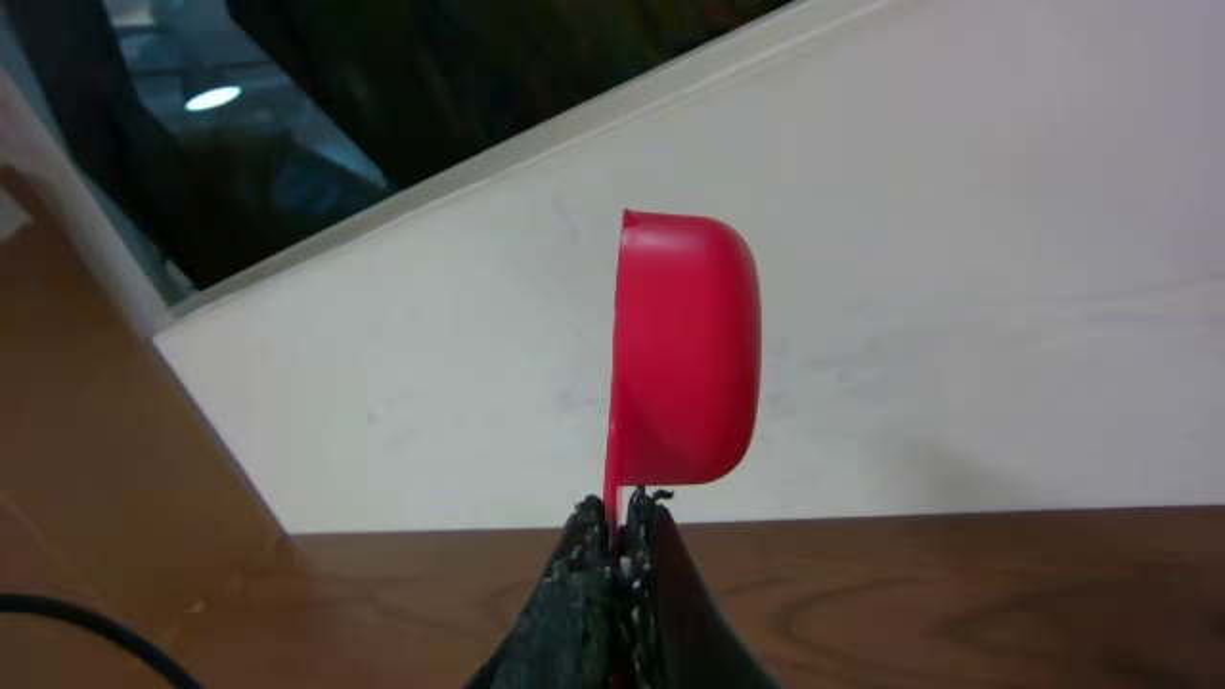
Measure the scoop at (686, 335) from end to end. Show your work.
True span ≈ 4.4 cm
Endpoints: (678, 485), (694, 217)
Apparent span = sqrt((694 - 678)^2 + (485 - 217)^2) = 268 px
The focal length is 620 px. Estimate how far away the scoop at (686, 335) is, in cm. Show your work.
Depth = focal length * true span / apparent span = 620 * 4.4 / 268 = 10.2 cm
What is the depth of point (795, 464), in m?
0.510
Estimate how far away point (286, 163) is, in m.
0.776
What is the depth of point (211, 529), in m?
0.889
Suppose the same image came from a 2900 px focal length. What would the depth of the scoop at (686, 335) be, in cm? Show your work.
Depth = focal length * true span / apparent span = 2900 * 4.4 / 268 = 47.6 cm
